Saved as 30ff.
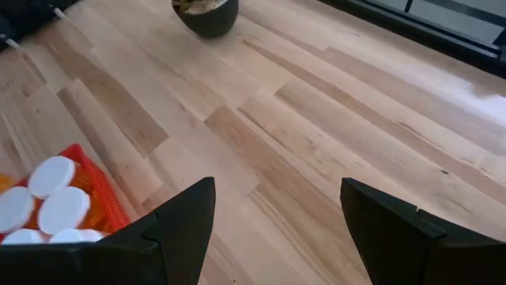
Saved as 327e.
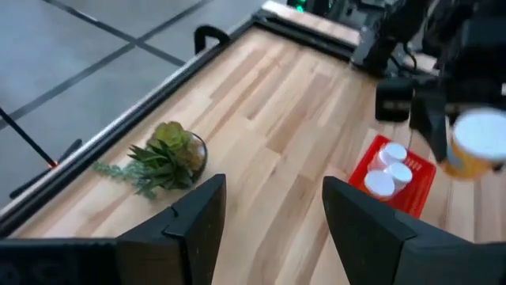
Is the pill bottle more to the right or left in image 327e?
right

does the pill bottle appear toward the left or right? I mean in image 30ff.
left

